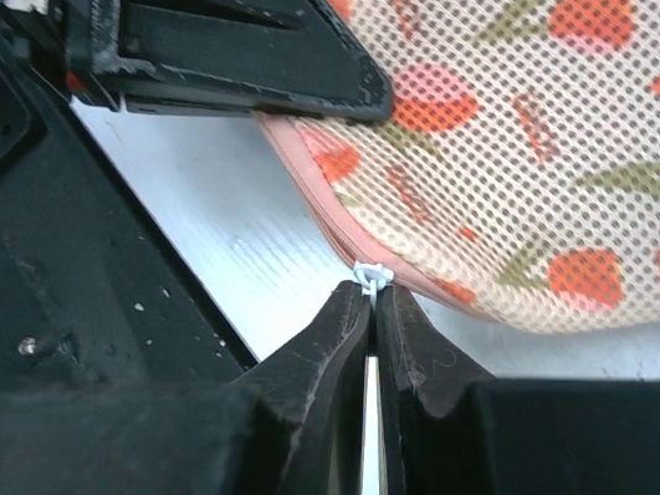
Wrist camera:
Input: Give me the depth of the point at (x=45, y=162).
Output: 28.5 cm.
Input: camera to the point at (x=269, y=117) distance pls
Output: 16.1 cm.
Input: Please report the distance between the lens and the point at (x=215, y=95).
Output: 14.9 cm.
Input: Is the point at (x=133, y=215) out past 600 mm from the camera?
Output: No.
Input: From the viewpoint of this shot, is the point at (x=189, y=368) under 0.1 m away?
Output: No.
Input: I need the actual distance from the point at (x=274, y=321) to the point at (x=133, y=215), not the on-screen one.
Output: 8.9 cm.
